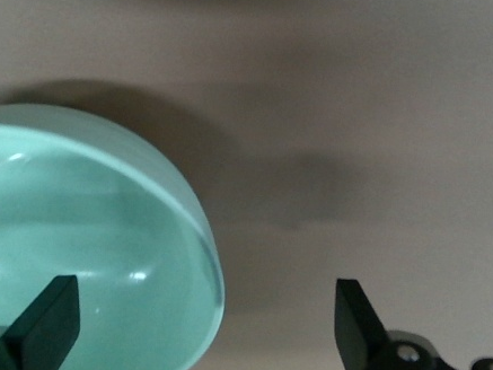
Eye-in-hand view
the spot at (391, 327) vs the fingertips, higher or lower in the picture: lower
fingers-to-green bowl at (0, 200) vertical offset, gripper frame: up: 1.1 inches
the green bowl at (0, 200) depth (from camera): 7.1 inches
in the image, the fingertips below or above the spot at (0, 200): below
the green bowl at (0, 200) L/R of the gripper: left
